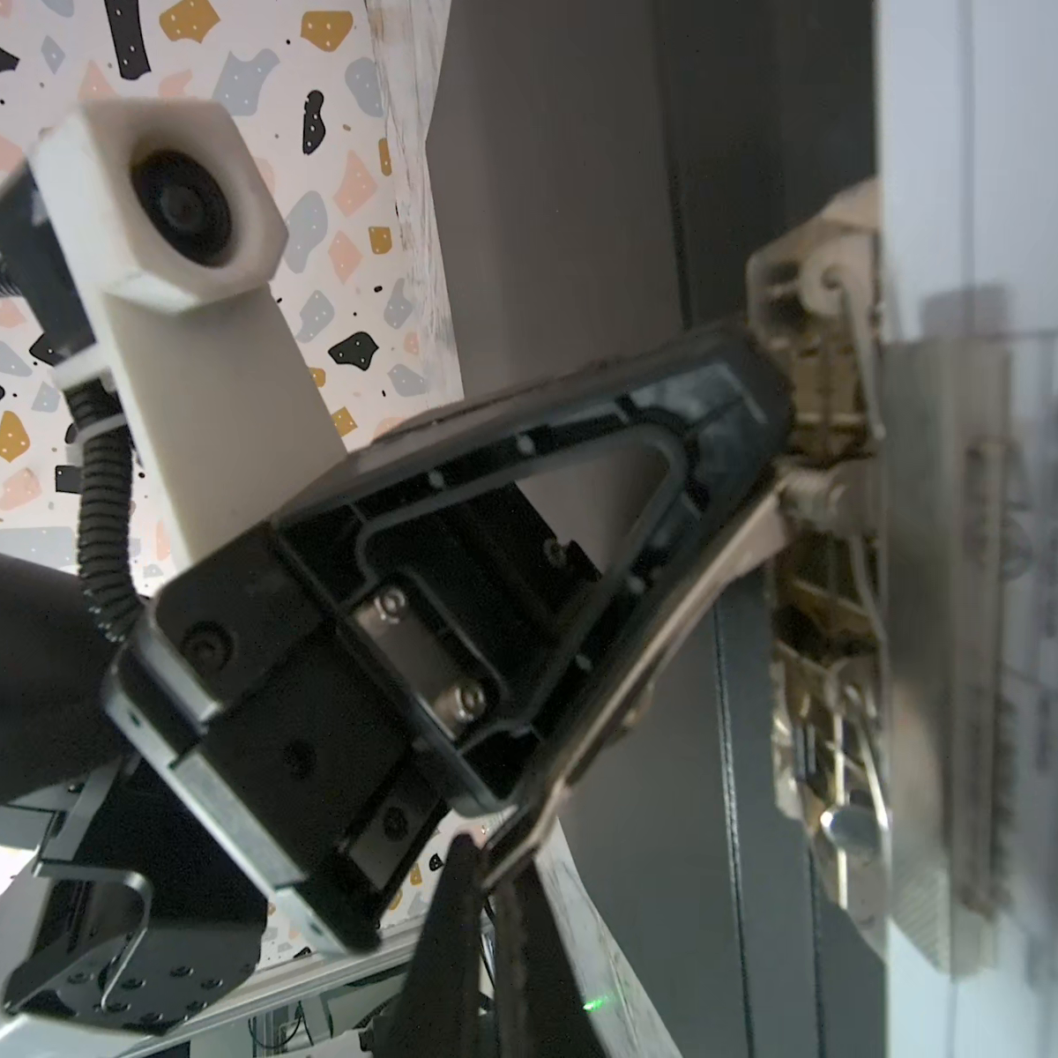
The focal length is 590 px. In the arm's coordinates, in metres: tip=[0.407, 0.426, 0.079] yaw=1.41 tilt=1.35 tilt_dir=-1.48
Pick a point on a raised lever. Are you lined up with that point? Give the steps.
Raised lever: at (644, 677)
Where the gripper would land if lowered straight down: (768, 784)
Gap right in the picture ≈ -0.006 m
Gap up in the picture ≈ 0.030 m
Picture right, in the arm's axes = (cos(yaw), sin(yaw)) = (cos(1.41), sin(1.41)) = (0.160, 0.987)
Picture up, in the arm's axes = (-sin(yaw), cos(yaw)) = (-0.987, 0.160)
Move = gap right * picture right + gap up * picture up = -0.006 * (0.160, 0.987) + 0.030 * (-0.987, 0.160) = (-0.031, -0.001) m
New position = tip + move = (0.407, 0.426) + (-0.031, -0.001) = (0.376, 0.425) m
Distance to move = sqrt((-0.031)^2 + (-0.001)^2) = 0.031 m
Lined up (within 0.02 m)? 0.031 >= 0.02, so no
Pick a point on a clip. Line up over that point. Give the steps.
Clip: at (828, 514)
Where the gripper would land if lowered straight down: (768, 784)
Gap right in the picture ≈ -0.006 m (as if seen from straight overhead; perspective puts the point's pixel right of the landing spot)
Gap up in the picture ≈ 0.055 m
Picture right, in the arm's axes = (cos(yaw), sin(yaw)) = (cos(1.41), sin(1.41)) = (0.160, 0.987)
Picture up, in the arm's axes = (-sin(yaw), cos(yaw)) = (-0.987, 0.160)
Move = gap right * picture right + gap up * picture up = -0.006 * (0.160, 0.987) + 0.055 * (-0.987, 0.160) = (-0.055, 0.003) m
New position = tip + move = (0.407, 0.426) + (-0.055, 0.003) = (0.352, 0.429) m
Distance to move = sqrt((-0.055)^2 + 0.003^2) = 0.055 m
Lined up before moving (within 0.02 m)? 0.055 >= 0.02, so no
